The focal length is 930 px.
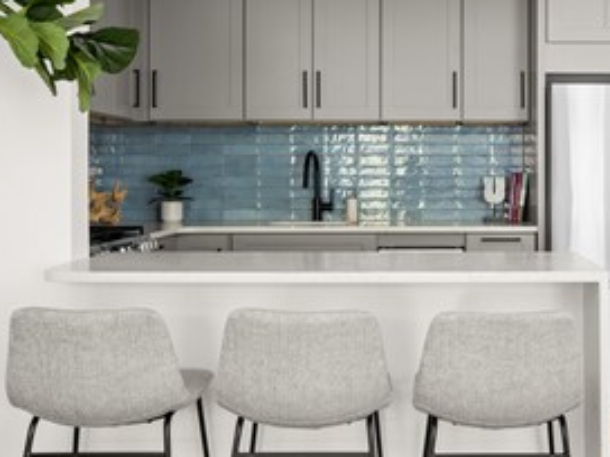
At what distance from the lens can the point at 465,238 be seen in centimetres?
476

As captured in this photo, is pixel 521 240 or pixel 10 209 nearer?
pixel 10 209

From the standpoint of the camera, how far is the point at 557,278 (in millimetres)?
2518

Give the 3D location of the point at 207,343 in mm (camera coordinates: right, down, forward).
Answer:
(-292, 354, 2992)

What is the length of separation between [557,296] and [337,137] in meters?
2.87

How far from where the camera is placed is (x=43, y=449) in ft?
10.1

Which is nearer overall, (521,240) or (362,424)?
(362,424)

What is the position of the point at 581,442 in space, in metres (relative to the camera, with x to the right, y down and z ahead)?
(0.85, 0.66, 2.81)

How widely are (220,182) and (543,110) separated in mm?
2021

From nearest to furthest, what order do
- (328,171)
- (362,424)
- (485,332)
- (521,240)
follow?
(485,332)
(362,424)
(521,240)
(328,171)

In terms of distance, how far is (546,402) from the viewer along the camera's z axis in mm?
2329

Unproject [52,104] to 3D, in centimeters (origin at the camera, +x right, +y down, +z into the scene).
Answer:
(-78, -40, 306)

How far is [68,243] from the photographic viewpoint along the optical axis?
3073mm

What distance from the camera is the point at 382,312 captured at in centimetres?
288

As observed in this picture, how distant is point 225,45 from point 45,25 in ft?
9.29

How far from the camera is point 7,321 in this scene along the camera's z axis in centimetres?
312

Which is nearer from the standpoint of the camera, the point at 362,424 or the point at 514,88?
the point at 362,424

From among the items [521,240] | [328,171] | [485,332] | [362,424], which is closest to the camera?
[485,332]

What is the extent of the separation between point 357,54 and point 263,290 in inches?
99.6

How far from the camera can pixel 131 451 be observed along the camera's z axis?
3.02 m

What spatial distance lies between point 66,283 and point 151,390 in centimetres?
58

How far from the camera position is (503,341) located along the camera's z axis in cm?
232

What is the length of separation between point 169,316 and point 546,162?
7.51ft
